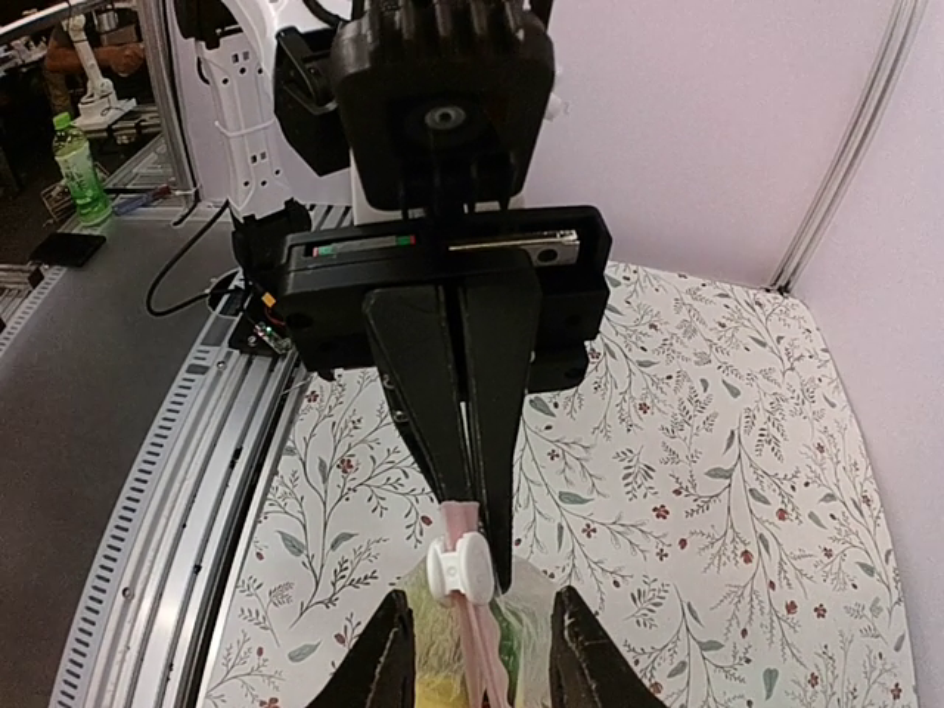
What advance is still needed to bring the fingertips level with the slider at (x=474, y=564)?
~0.6 cm
